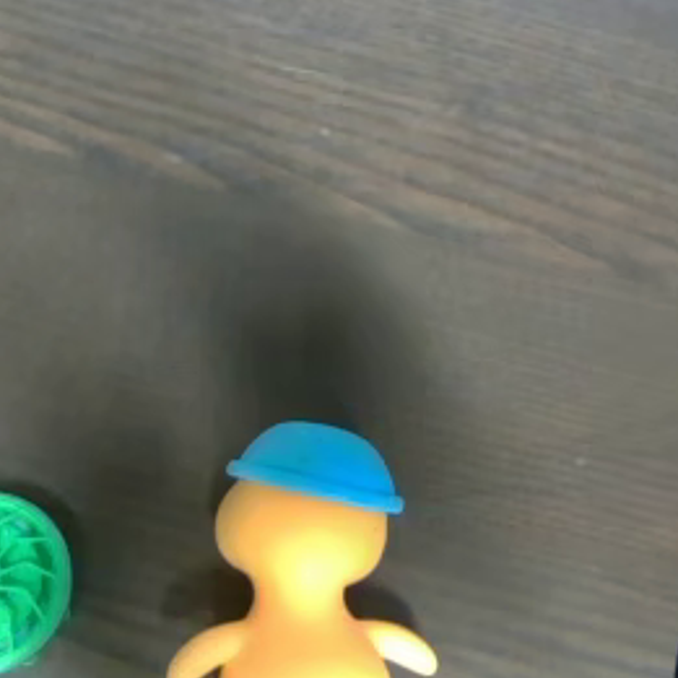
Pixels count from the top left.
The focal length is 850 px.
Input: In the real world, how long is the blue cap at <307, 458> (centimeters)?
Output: Taking its longest dimension, the blue cap at <307, 458> measures about 4.3 cm.
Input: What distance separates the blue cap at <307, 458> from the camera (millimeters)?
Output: The z-distance from the camera to the blue cap at <307, 458> is 247 mm.
